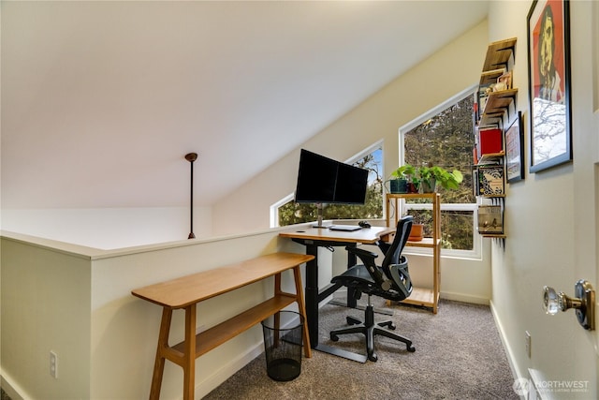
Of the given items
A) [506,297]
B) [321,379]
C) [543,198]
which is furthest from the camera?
[506,297]

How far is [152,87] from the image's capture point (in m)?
2.10

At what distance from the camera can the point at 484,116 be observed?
7.22ft

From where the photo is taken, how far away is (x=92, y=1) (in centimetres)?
147

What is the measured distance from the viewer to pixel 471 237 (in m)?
3.19

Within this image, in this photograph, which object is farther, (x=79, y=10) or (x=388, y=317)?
(x=388, y=317)

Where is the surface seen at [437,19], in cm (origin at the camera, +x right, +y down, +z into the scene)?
(135, -176, 278)

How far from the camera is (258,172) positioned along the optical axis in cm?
434

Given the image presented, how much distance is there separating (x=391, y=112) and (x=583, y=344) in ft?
10.8

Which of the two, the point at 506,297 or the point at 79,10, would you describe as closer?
the point at 79,10

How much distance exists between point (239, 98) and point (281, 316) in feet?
6.34

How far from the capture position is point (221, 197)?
4.59 metres

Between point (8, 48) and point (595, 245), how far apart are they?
2456 millimetres

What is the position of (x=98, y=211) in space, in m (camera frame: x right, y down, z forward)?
(-2.30, 0.13, 3.26)

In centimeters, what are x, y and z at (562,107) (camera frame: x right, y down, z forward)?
(88, -31, 95)

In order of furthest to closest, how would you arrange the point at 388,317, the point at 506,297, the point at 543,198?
the point at 388,317
the point at 506,297
the point at 543,198

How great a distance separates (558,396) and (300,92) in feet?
9.14

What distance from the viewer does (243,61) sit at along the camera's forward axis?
7.39ft

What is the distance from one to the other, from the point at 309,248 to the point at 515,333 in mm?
1426

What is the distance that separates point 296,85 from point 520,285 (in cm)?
237

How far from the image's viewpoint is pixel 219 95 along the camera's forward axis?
8.16ft

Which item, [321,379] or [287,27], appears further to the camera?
[287,27]

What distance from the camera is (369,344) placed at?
204 cm
